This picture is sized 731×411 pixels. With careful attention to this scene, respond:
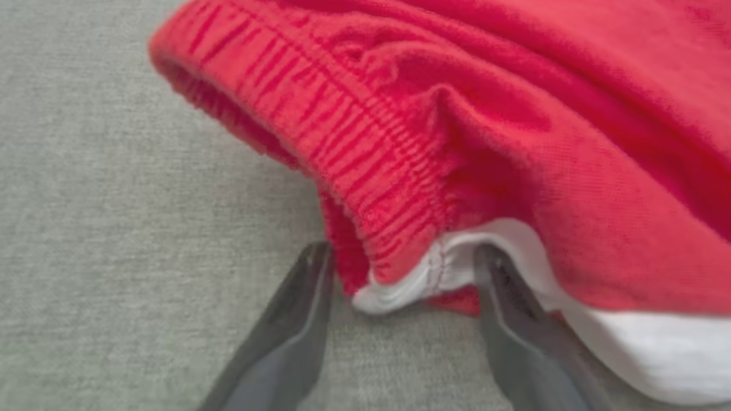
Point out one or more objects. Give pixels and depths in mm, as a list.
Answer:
- garment [571,87]: 96 mm

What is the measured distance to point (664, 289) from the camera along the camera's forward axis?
0.09m

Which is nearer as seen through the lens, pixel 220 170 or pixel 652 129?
pixel 652 129

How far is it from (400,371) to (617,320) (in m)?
0.05

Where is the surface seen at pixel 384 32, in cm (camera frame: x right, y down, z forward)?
(0.4, -3.4, 9.3)

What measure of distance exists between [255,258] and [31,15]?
0.526 feet

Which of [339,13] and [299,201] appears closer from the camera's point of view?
[339,13]

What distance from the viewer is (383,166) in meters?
0.09

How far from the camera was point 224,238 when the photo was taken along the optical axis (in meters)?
0.12

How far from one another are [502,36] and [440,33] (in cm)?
1.3

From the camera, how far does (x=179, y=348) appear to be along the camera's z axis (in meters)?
0.11

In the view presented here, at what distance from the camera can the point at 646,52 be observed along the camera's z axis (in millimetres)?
108

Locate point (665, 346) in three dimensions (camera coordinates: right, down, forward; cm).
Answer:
(6.3, 3.0, 9.0)

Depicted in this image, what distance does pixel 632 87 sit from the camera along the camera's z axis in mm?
94

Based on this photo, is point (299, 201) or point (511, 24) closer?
point (511, 24)

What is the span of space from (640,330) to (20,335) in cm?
13.4

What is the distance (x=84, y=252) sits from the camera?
0.397 feet

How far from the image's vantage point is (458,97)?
0.09 m
